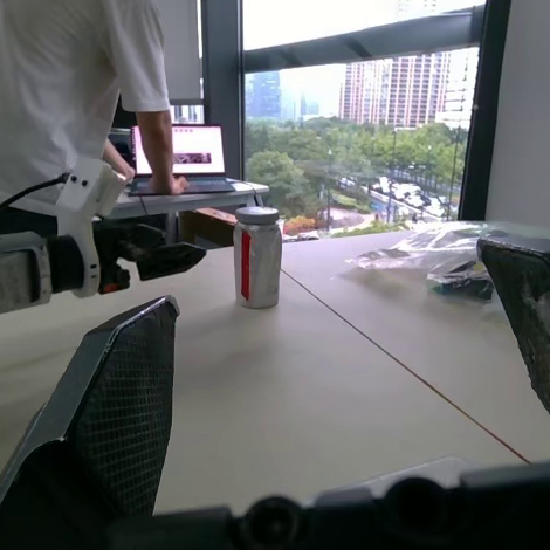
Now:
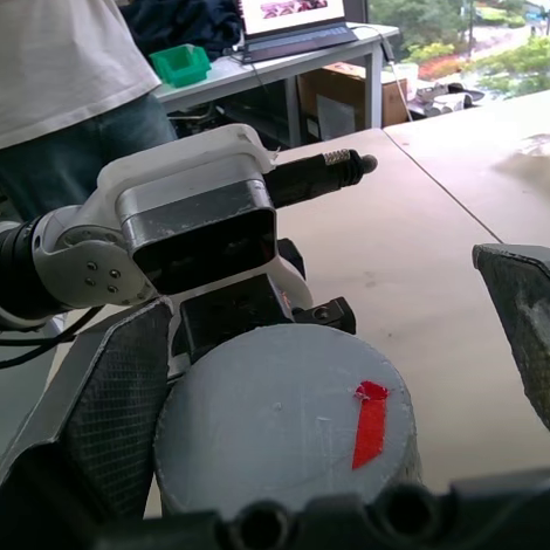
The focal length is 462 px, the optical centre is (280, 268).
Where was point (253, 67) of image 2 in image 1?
[140, 198]
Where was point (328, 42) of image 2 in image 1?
[209, 189]
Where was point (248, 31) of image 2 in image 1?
[138, 170]
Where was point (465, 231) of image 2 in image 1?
[321, 314]
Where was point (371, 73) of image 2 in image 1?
hidden
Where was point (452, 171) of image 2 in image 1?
[309, 276]
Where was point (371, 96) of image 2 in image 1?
hidden
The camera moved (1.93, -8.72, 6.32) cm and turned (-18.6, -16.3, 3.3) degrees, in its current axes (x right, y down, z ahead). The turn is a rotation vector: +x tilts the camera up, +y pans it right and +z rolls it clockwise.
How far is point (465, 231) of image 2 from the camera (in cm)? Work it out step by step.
In image 1: (321, 314)
Lens distortion: small
Corrected for the turn = (321, 314) rotated by (18.6, 16.3, -3.3) degrees = (463, 152)
Parallax in y = 152 - 231 = -79 px
Pixels from centre = 152 - 268 = -116 px
Depth = (focal length * move down - pixels from centre * move ahead) / parallax = (462 * (-8.72) - (-116) * 6.32) / (-79) = (-4028.64 - (-733.12)) / (-79) = -3295.52 / (-79) = 41.7 cm
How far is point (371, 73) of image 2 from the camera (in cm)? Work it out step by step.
In image 1: hidden, so can't triangulate
Depth ~ 128.8 cm
